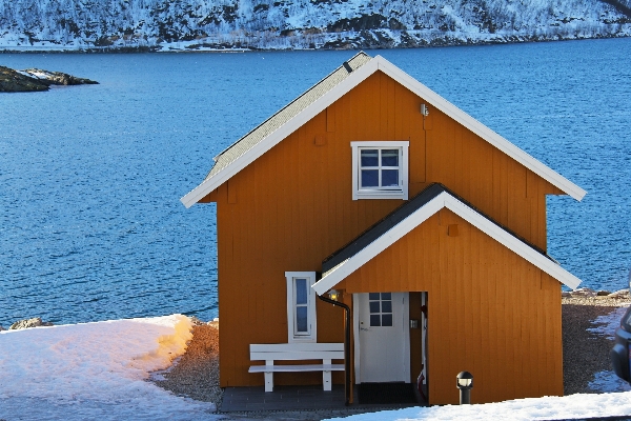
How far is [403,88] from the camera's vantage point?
18688mm

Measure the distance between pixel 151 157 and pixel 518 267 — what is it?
5115cm

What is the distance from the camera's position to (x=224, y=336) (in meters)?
19.0

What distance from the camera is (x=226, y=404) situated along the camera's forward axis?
18.0 metres

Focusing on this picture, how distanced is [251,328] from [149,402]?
7.46 feet

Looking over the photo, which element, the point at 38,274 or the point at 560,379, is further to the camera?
the point at 38,274

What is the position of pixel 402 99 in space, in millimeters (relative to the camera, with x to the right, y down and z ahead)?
(1539, -1967, 18703)

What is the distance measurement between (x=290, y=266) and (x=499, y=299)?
3851mm

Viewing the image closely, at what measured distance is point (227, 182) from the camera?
61.7 ft

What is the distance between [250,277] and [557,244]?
22668mm

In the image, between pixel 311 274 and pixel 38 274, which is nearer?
pixel 311 274

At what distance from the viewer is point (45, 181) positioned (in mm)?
57750

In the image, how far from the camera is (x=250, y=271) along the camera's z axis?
19.0m

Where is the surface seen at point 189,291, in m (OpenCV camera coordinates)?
(-4.14, 2.65, 34.75)

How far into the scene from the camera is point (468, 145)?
18.8 meters

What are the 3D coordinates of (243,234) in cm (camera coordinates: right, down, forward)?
(-129, 43, 1895)

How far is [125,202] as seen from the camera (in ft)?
165

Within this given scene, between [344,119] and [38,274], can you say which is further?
[38,274]

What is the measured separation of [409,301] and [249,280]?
2.89m

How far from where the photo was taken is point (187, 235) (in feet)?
139

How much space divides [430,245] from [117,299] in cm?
1885
